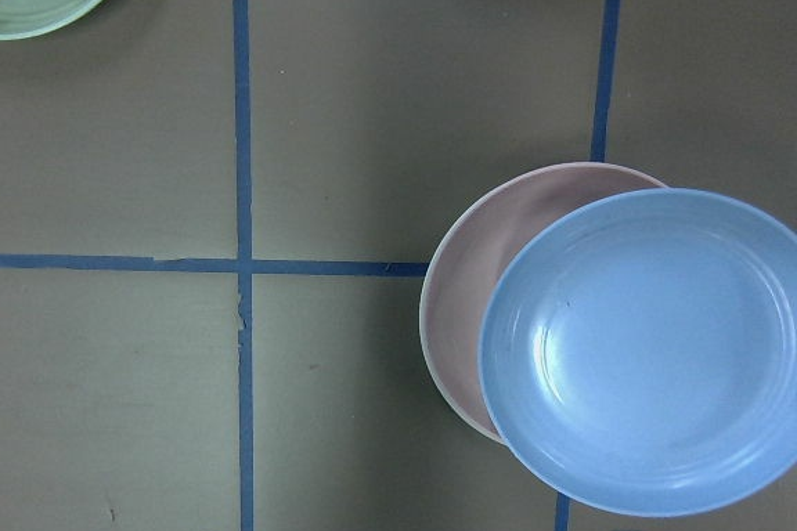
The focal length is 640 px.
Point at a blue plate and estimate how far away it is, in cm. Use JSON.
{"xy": [638, 372], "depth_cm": 42.1}
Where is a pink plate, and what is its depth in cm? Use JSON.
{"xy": [487, 235], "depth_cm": 43.6}
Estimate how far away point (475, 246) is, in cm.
43.7
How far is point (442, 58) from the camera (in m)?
0.426
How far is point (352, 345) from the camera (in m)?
0.465
